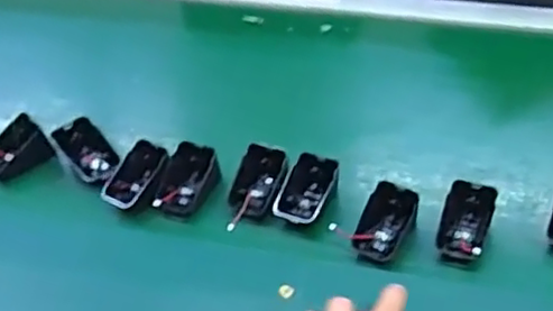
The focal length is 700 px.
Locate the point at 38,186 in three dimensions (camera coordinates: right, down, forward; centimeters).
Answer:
(-23.9, 3.5, 76.6)

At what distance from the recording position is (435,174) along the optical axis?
26.82 inches

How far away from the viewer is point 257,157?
0.681 metres

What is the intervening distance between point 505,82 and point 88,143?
1.690 feet

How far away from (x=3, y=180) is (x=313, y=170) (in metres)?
0.329

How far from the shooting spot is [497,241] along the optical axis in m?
0.612

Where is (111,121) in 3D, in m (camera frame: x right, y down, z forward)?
(-0.369, -0.072, 1.703)

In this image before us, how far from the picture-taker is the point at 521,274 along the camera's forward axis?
1.906 ft

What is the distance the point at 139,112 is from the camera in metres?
1.689

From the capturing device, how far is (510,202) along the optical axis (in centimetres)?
63.5

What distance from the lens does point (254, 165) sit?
0.683 metres

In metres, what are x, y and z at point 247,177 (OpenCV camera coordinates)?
(-0.025, 0.023, 0.685)

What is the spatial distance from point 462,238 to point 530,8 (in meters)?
0.399

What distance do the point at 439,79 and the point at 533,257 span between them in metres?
0.361

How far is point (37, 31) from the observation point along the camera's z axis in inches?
62.84

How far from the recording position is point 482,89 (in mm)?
890

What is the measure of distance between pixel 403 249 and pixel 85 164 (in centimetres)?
33.1

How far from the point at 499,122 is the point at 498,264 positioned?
24.4cm
